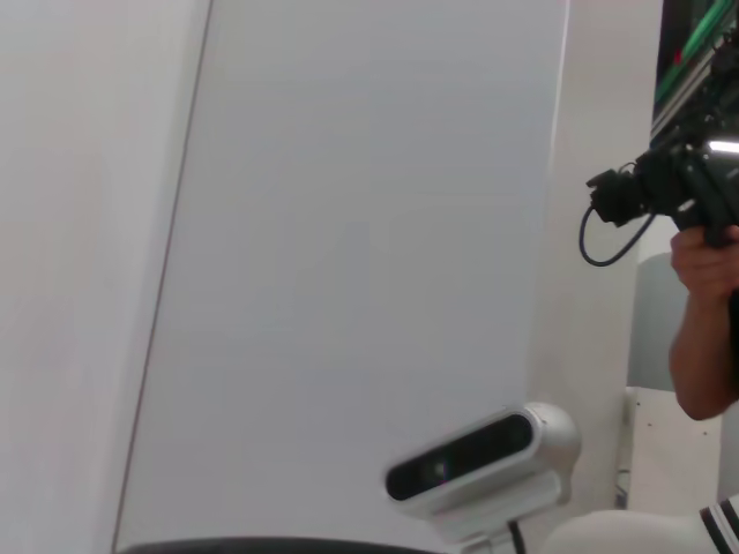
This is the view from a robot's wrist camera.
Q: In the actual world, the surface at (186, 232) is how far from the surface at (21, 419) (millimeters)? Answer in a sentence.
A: The 3D distance between the surface at (186, 232) and the surface at (21, 419) comes to 245 mm.
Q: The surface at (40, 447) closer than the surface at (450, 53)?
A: yes
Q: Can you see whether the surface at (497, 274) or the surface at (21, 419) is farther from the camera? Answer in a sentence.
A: In terms of distance to the camera, between the surface at (497, 274) and the surface at (21, 419) the larger belongs to the surface at (497, 274).
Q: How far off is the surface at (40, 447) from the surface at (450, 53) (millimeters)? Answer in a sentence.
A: Measured point to point, the surface at (450, 53) and the surface at (40, 447) are 509 mm apart.
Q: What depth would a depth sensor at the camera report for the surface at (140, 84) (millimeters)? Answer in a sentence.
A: The camera is separated from the surface at (140, 84) by 620 mm.
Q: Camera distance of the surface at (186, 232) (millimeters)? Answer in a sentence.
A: The distance between the lens and the surface at (186, 232) is 702 mm.
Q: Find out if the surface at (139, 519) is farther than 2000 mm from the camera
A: no
